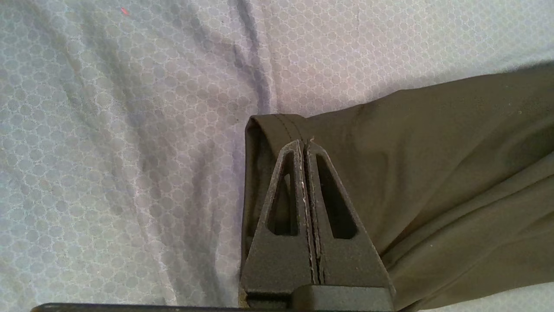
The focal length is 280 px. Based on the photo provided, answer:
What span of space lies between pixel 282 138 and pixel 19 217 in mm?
152

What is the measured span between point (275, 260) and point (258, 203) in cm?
9.7

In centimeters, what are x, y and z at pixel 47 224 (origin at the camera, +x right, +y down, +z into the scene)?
(-12.8, 3.5, 15.6)

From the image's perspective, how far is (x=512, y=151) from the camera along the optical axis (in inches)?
8.34

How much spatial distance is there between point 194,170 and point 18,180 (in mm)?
96

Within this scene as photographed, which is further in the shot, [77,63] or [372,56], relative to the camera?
[372,56]

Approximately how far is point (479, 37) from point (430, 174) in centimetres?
14.1

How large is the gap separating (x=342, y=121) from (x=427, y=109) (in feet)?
0.212

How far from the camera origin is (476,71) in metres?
0.235

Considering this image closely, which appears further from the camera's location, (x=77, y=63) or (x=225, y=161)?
(x=225, y=161)

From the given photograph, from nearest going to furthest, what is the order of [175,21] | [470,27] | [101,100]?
[101,100]
[175,21]
[470,27]

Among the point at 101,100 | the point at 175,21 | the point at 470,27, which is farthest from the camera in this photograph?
the point at 470,27

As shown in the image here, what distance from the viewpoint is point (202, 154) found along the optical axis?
0.172 meters

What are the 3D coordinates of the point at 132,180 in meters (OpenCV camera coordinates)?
(-0.069, 0.009, 0.135)

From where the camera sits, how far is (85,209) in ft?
0.523

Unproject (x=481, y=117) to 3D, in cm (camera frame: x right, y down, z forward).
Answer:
(15.0, -3.2, 20.5)

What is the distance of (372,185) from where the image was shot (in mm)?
187

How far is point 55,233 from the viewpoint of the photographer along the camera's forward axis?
15.6 centimetres

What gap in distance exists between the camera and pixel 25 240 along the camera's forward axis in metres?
0.154

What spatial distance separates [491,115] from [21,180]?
0.308 meters

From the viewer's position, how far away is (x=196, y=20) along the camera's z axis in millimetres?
179

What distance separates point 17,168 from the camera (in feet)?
0.509
